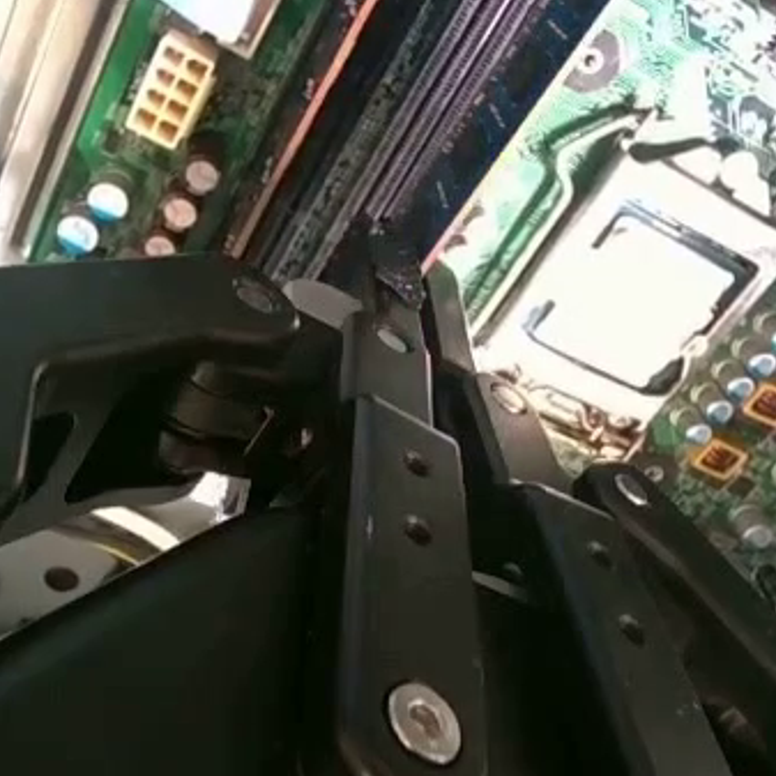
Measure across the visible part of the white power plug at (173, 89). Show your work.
Real size ≈ 1.2 cm
Edges: (142, 74), (204, 105)
Size in pixels = √((204 - 142)² + (105 - 74)²) = 69 px
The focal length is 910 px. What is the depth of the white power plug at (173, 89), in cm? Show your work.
Distance from the camera = focal length × real size / size in pixels = 910 × 1.2 / 69 = 15.8 cm
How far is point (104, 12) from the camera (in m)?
0.176
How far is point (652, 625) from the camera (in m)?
0.085
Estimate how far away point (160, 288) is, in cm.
10.6
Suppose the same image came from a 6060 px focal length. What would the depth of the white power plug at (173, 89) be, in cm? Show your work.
Distance from the camera = focal length × real size / size in pixels = 6060 × 1.2 / 69 = 105.4 cm
